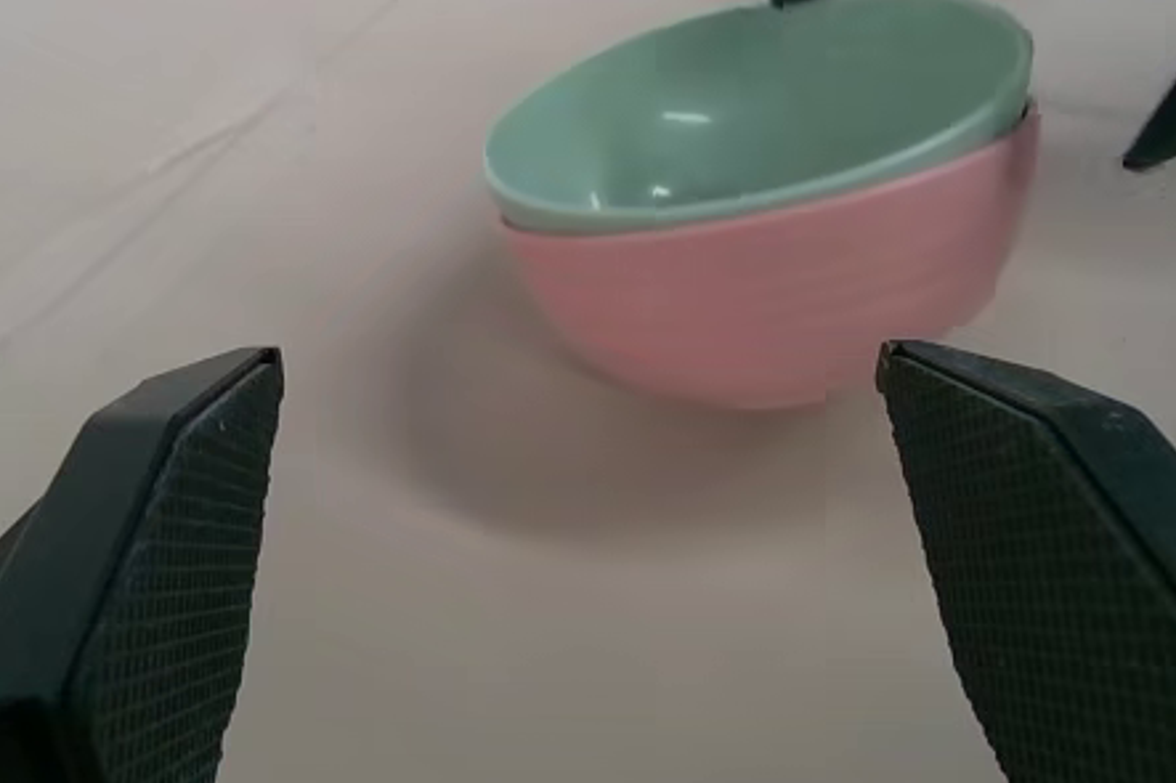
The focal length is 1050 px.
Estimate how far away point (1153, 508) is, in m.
0.067
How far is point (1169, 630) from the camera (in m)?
0.061
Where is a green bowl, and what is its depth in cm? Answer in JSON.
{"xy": [755, 110], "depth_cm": 29.0}
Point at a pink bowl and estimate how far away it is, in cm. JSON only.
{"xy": [765, 309], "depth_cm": 21.5}
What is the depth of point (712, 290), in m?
0.214
